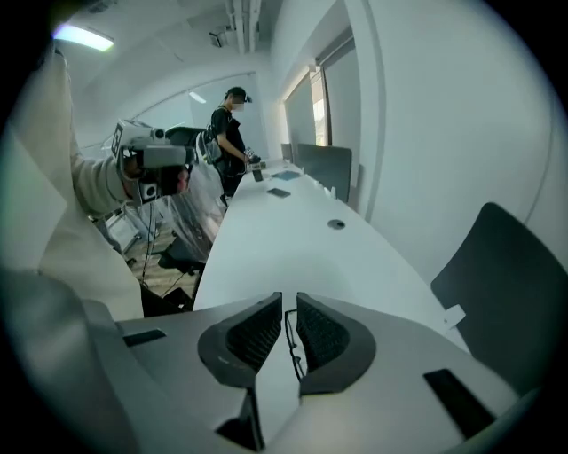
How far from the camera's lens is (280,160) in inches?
73.72

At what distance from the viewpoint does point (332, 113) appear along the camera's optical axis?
846 mm

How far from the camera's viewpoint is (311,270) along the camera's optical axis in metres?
0.34

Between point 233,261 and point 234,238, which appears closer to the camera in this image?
point 233,261

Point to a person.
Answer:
(232, 134)

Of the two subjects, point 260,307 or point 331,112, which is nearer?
point 260,307

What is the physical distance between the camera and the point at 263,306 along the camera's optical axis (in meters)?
0.08

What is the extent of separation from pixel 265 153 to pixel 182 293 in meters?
2.21

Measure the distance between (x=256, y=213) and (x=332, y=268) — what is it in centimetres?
42.2

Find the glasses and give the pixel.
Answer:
[292, 341]

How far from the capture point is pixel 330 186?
686 millimetres

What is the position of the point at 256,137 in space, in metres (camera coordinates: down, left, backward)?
(-1.461, 0.486, -1.919)

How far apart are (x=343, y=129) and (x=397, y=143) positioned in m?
0.68

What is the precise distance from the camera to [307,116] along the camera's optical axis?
1156 mm

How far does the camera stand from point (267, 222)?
0.54 metres

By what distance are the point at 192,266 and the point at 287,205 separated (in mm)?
764

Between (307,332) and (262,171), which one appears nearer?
(307,332)

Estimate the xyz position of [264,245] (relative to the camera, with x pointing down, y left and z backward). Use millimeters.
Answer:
(59, 68, -430)

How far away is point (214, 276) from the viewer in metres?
0.34
